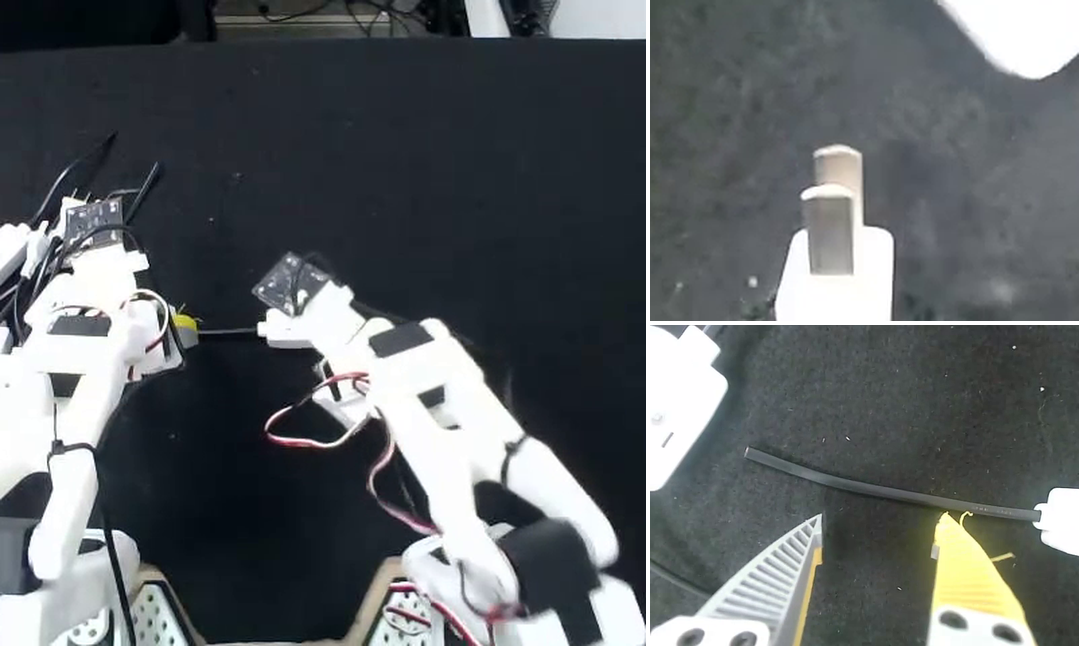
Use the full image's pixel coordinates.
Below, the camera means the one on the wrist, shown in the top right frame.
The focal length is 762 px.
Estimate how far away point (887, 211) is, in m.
0.127
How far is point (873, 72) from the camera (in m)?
0.120
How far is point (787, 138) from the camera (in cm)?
12.2
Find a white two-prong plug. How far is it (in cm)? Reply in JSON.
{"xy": [837, 296], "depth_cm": 10.9}
